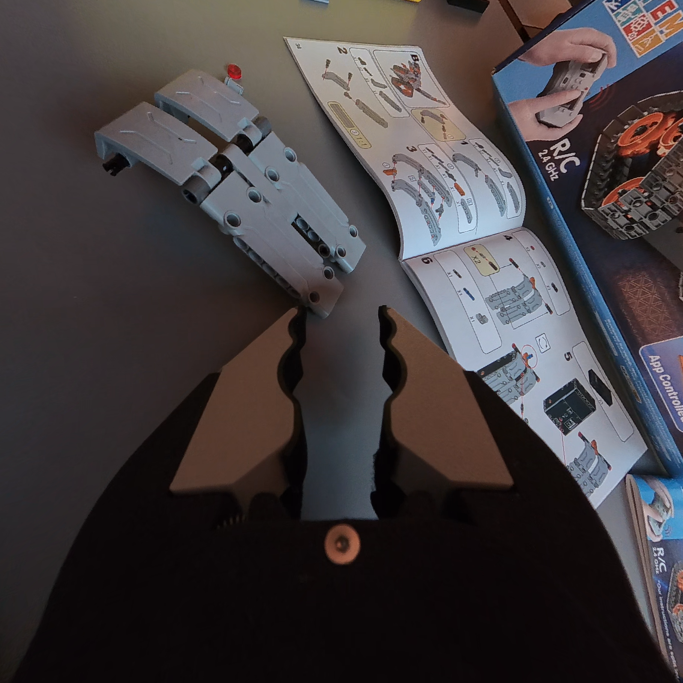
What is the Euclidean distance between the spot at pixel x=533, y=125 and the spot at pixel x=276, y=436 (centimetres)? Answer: 26.4 centimetres.
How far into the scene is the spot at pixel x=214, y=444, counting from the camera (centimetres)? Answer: 7.3 centimetres.
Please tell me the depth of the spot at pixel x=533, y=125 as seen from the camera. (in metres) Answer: 0.205 metres.
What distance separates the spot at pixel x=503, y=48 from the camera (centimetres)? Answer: 30.4 centimetres.
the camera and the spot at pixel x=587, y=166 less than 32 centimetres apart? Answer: Yes.
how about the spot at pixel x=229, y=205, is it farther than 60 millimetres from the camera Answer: Yes.
